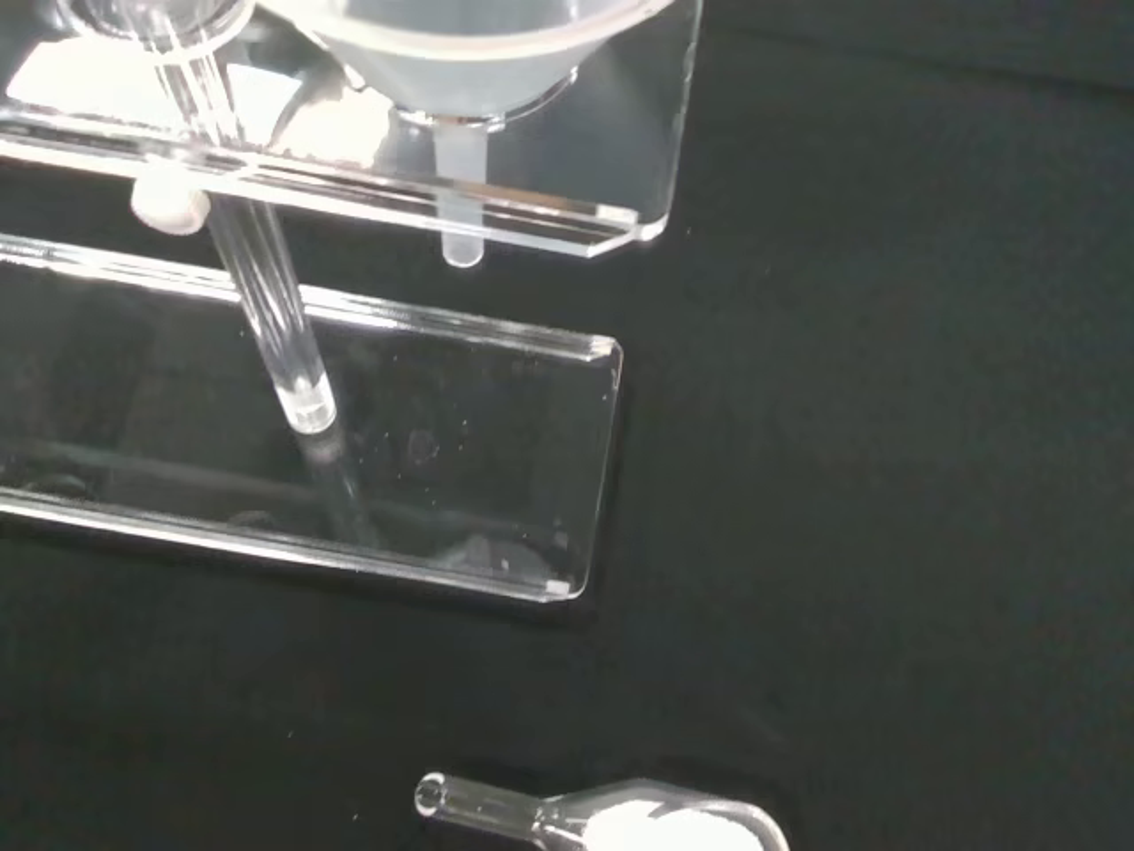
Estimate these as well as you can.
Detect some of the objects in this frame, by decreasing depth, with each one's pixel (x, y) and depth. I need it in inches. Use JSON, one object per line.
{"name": "clear acrylic stand", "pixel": [250, 410], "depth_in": 14.4}
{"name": "clear glass flask", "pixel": [633, 814], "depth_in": 12.3}
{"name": "white plastic funnel", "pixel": [452, 59], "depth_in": 6.2}

